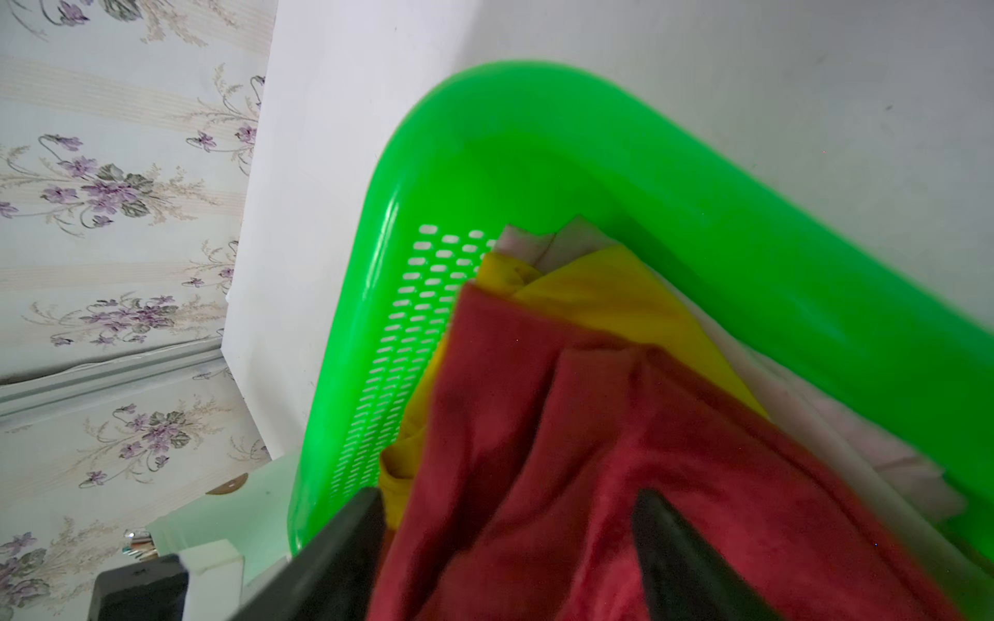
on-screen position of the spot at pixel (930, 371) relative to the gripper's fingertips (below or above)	Above
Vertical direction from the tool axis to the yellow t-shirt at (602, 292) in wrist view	Up
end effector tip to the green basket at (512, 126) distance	100 millimetres
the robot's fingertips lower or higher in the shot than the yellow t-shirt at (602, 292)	Lower
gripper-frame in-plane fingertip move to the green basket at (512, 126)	Right 3 millimetres, then up 87 millimetres
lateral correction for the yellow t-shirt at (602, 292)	Right
